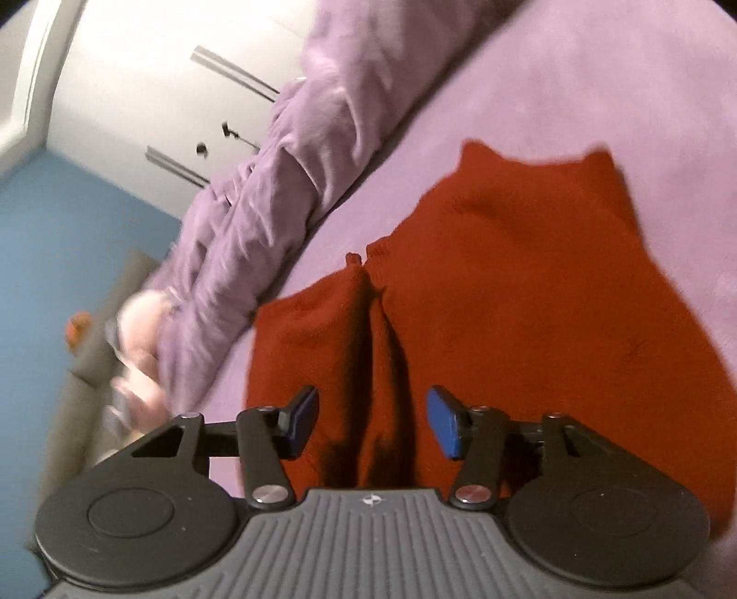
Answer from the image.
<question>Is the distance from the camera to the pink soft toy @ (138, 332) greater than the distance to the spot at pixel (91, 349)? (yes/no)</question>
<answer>No</answer>
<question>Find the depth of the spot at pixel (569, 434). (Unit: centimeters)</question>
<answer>I'd say 7.7 centimeters.</answer>
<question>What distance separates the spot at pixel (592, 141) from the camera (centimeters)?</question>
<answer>I'd say 14.5 centimeters.</answer>
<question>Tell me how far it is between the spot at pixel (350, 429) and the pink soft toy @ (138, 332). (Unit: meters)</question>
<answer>About 0.906 meters, straight-line.</answer>
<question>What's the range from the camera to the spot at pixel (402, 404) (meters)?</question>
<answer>About 0.163 meters.</answer>
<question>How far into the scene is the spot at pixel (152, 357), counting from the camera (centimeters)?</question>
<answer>Looks like 79.9 centimeters.</answer>
